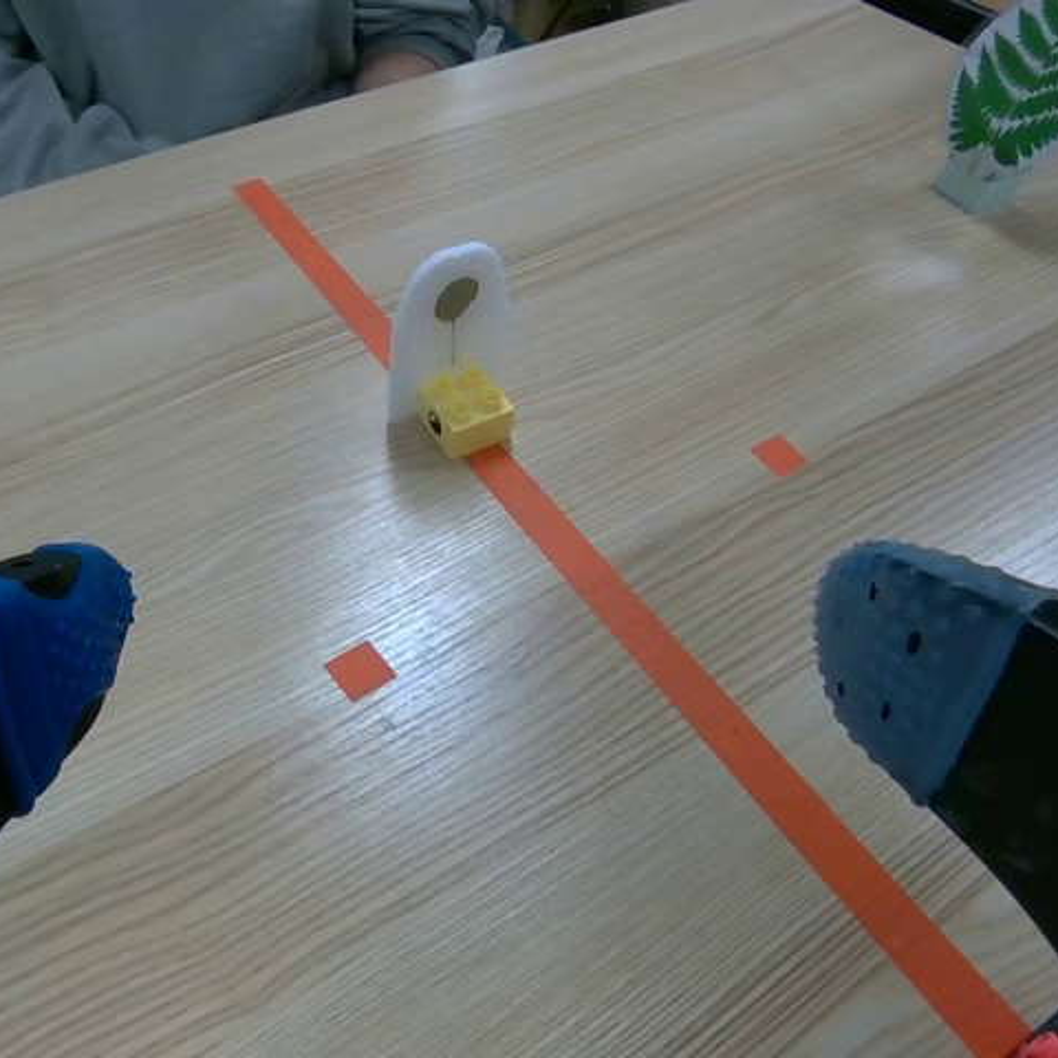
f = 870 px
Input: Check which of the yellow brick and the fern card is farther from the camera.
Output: The fern card
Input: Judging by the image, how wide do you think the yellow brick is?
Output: Approx. 3.6 centimetres
